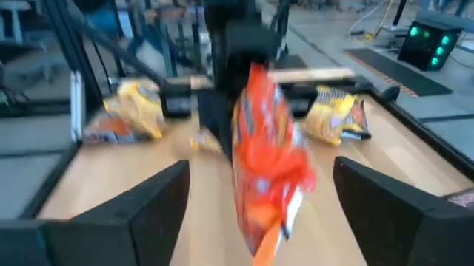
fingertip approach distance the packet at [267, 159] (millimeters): 28
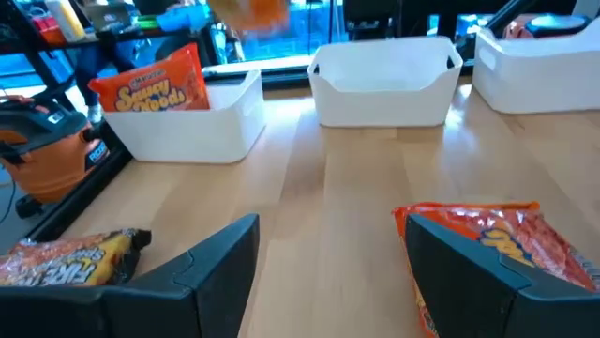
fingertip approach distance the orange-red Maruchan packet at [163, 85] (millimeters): 333
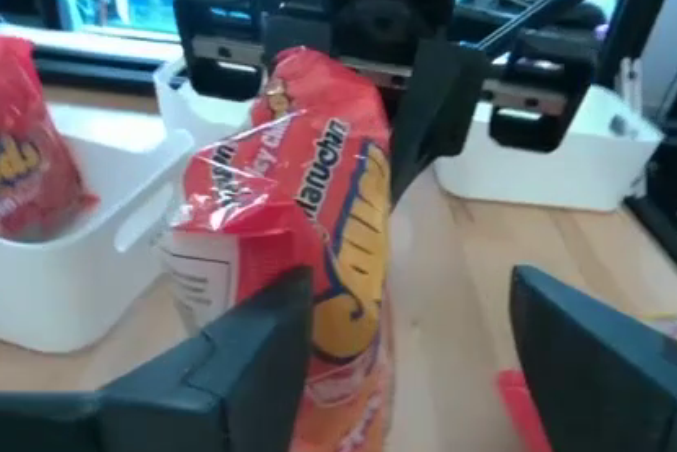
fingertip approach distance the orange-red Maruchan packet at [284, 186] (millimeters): 21
